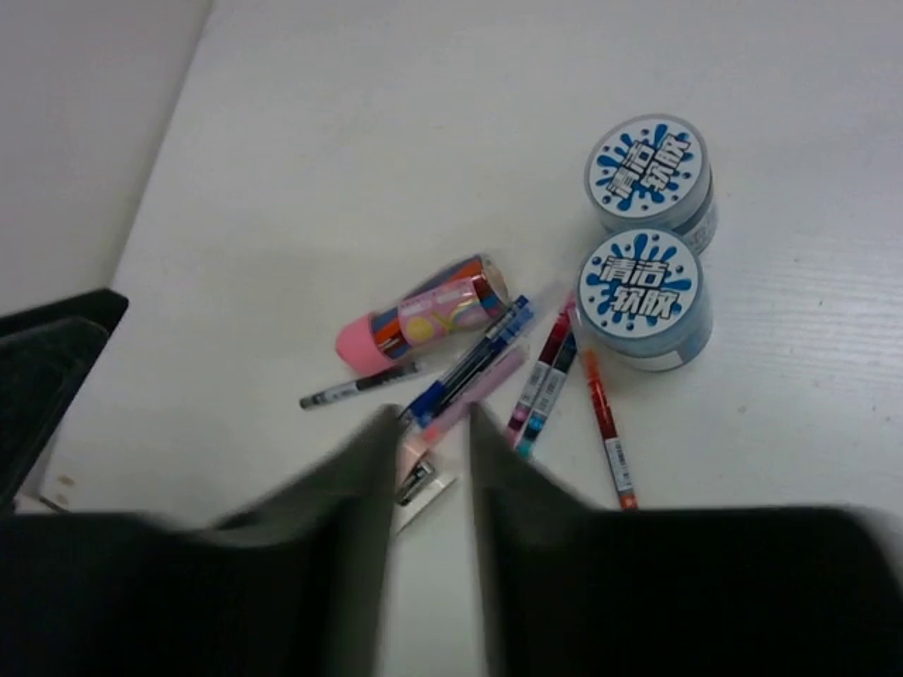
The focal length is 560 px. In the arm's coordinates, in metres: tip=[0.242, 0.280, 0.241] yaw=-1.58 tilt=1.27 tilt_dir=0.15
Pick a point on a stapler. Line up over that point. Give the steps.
Stapler: pixel (422, 473)
Where the gripper would land: (616, 484)
Offset right in the picture ≈ -0.120 m
Offset up in the picture ≈ 0.013 m
Picture right, in the arm's axes = (cos(yaw), sin(yaw)) = (cos(-1.58), sin(-1.58)) = (-0.009, -1.000)
Picture up, in the arm's axes = (-sin(yaw), cos(yaw)) = (1.000, -0.009)
Move = offset right × picture right + offset up × picture up = -0.120 × (-0.009, -1.000) + 0.013 × (1.000, -0.009) = (0.014, 0.120) m
New position = tip + move = (0.242, 0.280) + (0.014, 0.120) = (0.256, 0.400) m
Distance to move = √(0.014² + 0.120²) = 0.121 m
Lined up to begin with (within 0.02 m)? 0.121 ≥ 0.02, so no
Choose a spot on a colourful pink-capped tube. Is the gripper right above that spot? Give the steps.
Colourful pink-capped tube: pixel (422, 313)
Where the gripper would land: (616, 484)
Offset right in the picture ≈ -0.105 m
Offset up in the picture ≈ 0.113 m
Picture right, in the arm's axes = (cos(yaw), sin(yaw)) = (cos(-1.58), sin(-1.58)) = (-0.009, -1.000)
Picture up, in the arm's axes = (-sin(yaw), cos(yaw)) = (1.000, -0.009)
Move = offset right × picture right + offset up × picture up = -0.105 × (-0.009, -1.000) + 0.113 × (1.000, -0.009) = (0.114, 0.104) m
New position = tip + move = (0.242, 0.280) + (0.114, 0.104) = (0.356, 0.384) m
Distance to move = √(0.114² + 0.104²) = 0.154 m
Lined up (within 0.02 m)? 0.154 ≥ 0.02, so no
